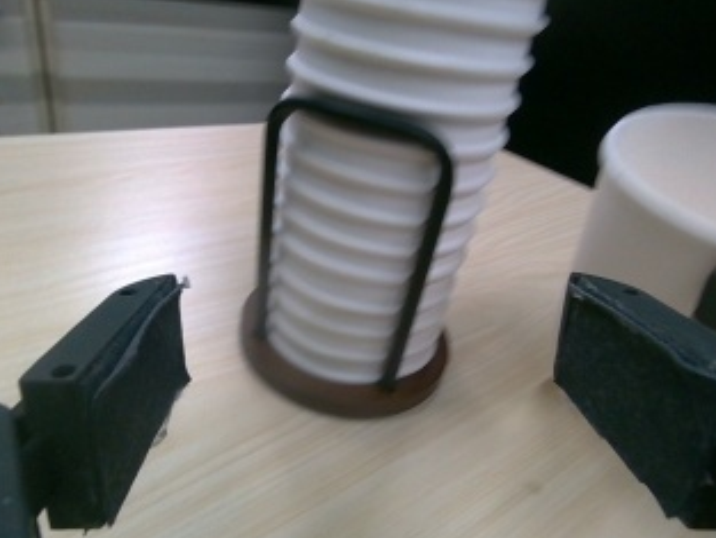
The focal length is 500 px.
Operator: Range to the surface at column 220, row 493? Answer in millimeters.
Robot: About 176 mm from the camera.
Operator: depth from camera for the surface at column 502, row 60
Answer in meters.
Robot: Its depth is about 0.162 m.
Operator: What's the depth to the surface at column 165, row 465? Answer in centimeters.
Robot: 18.0 cm from the camera.
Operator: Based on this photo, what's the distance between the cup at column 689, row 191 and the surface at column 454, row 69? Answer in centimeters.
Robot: The distance is about 11.9 cm.
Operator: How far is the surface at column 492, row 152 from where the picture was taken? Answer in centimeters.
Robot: The surface at column 492, row 152 sits about 18.3 cm away.
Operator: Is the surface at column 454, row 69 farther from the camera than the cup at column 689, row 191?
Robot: no
